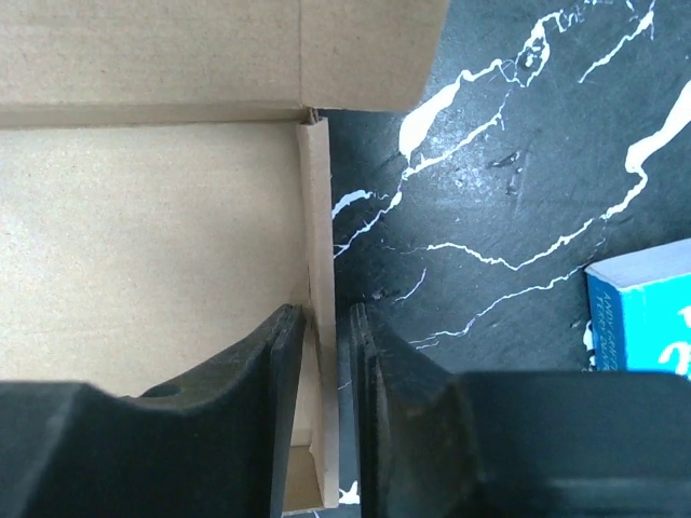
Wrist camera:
<question>What distance is there between pixel 492,147 and pixel 415,85? (in centimetres)</question>
<answer>4.7</answer>
<question>What distance is there between pixel 538,246 and pixel 416,203? (in centimetres)</question>
<answer>4.5</answer>
<question>What distance is there between pixel 629,152 and pixel 231,198? (in centimetres)</question>
<answer>12.8</answer>
<question>From this vantage point, how far off is pixel 492,147? (in centimetres)</question>
<answer>13.5</answer>
<question>Distance of pixel 474,324 from camera < 33 cm? (yes/no)</question>
<answer>yes</answer>
<question>Quick one: depth of pixel 231,198? (in centimetres)</question>
<answer>13.4</answer>
